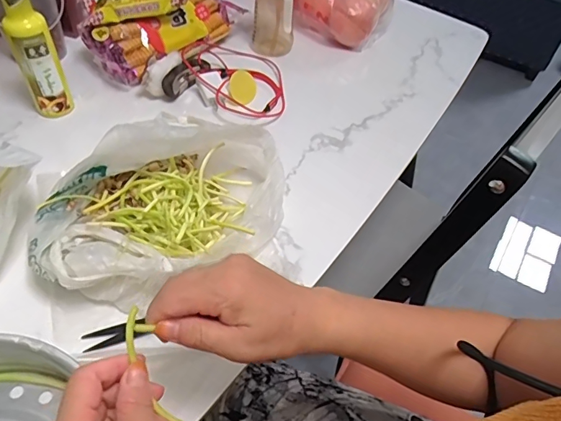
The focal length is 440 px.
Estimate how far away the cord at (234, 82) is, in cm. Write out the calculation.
Edges: (184, 64), (284, 91)
Real size ≈ 16.9 cm
Size in pixels = √((284 − 184)² + (91 − 64)²) = 104 px
Depth = focal length × real size ÷ size in pixels = 440 × 16.9 ÷ 104 = 71.5 cm
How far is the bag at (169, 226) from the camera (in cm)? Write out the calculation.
Edges: (34, 271), (274, 143)
Real size ≈ 30.4 cm
Size in pixels = √((274 − 34)² + (271 − 143)²) = 272 px
Depth = focal length × real size ÷ size in pixels = 440 × 30.4 ÷ 272 = 49.2 cm
